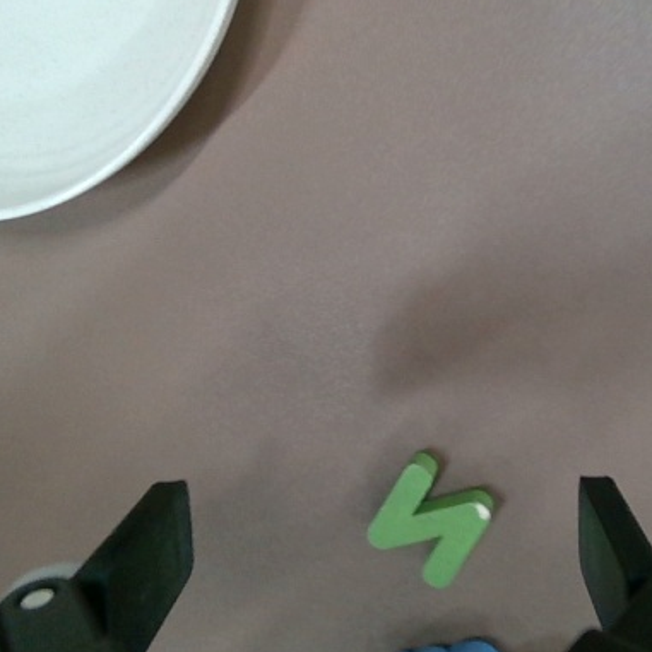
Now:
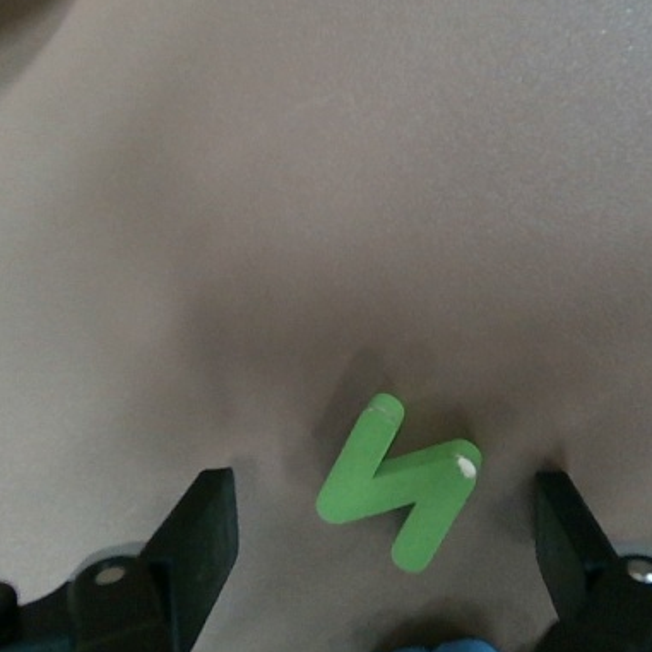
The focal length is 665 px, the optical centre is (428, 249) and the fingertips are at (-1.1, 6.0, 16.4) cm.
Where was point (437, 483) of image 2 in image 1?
[459, 521]
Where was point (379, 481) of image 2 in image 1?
[416, 518]
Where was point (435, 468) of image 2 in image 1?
[458, 510]
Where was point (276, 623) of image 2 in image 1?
[323, 626]
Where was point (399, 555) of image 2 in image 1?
[428, 574]
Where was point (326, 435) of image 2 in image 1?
[378, 482]
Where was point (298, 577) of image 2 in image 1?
[347, 590]
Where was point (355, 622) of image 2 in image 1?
[388, 625]
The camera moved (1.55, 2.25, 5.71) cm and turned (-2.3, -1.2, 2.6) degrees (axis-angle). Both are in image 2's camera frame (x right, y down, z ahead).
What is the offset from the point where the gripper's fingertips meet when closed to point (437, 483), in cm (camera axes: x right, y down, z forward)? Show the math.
Same point in image 1: (459, 521)
Lens distortion: small
Without the rotation = (459, 521) rotated by (2.3, 1.2, -2.6) degrees = (484, 489)
Shift in x = 484 - 437 = 47 px
Pixels from centre = 484 - 428 = 56 px
Depth = (focal length * move right - pixels from centre * move ahead) / shift = (665 * 1.55 - 56 * 5.71) / 47 = (1030.75 - 319.76) / 47 = 710.99 / 47 = 15.1 cm
Right of the camera = (x - centre x) * depth / focal length = (437 - 428) * 15.1 / 665 = 0.2 cm
Down from the camera = (y - centre y) * depth / focal length = (483 - 249) * 15.1 / 665 = 5.3 cm
From the fingertips = (right, down, depth) - fingertips = (0.2, 5.3, 15.1) - (-1.1, 6.0, 16.4) = (1.3, -0.7, -1.3) cm
Between the fingers? yes
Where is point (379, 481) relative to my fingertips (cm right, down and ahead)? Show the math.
Same point in image 1: (416, 518)
Lens distortion: small
Without the rotation = (416, 518) rotated by (2.3, 1.2, -2.6) degrees = (441, 487)
Shift in x = 441 - 379 = 62 px
Pixels from centre = 441 - 428 = 13 px
Depth = (focal length * move right - pixels from centre * move ahead) / shift = (665 * 1.55 - 13 * 5.71) / 62 = (1030.75 - 74.23) / 62 = 956.52 / 62 = 15.4 cm
Right of the camera = (x - centre x) * depth / focal length = (379 - 428) * 15.4 / 665 = -1.1 cm
Down from the camera = (y - centre y) * depth / focal length = (481 - 249) * 15.4 / 665 = 5.4 cm
From the fingertips = (right, down, depth) - fingertips = (-1.1, 5.4, 15.4) - (-1.1, 6.0, 16.4) = (0.0, -0.6, -1.0) cm
Between the fingers? yes
